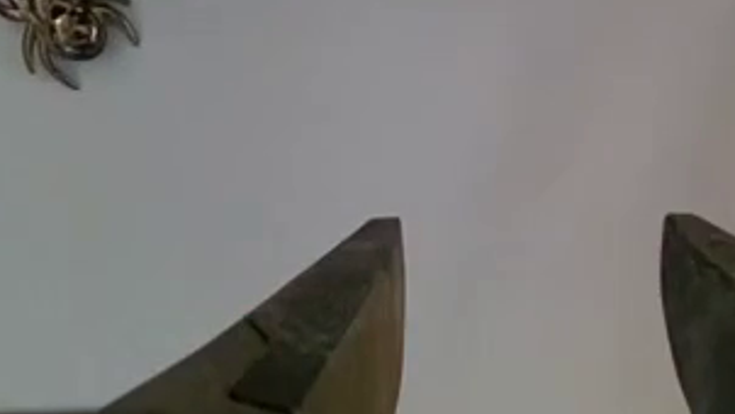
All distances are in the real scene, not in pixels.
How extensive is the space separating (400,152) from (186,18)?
0.205 feet

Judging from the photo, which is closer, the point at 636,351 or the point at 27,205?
the point at 27,205

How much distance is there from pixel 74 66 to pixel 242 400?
15.2 centimetres

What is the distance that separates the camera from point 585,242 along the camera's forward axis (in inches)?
8.40

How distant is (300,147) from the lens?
20.2cm

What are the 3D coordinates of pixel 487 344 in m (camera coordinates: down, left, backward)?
(0.036, -0.032, -0.212)

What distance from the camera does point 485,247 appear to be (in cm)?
21.0

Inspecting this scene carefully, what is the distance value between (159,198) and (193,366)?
13.5cm

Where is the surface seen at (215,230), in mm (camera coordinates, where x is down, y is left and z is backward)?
(5, 37, -201)

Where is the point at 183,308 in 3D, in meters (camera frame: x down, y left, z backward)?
(0.024, 0.044, -0.201)

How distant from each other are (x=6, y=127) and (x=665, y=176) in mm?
169

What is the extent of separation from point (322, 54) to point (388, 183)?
3.7 centimetres

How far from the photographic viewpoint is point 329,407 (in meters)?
0.068

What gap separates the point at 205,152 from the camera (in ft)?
0.654

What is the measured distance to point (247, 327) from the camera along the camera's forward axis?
7.6cm

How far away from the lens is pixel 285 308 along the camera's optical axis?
3.12 inches

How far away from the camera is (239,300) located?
0.203 m

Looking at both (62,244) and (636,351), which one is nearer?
(62,244)

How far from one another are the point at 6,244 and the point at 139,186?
0.032 metres

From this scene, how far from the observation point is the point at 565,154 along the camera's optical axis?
21.1cm
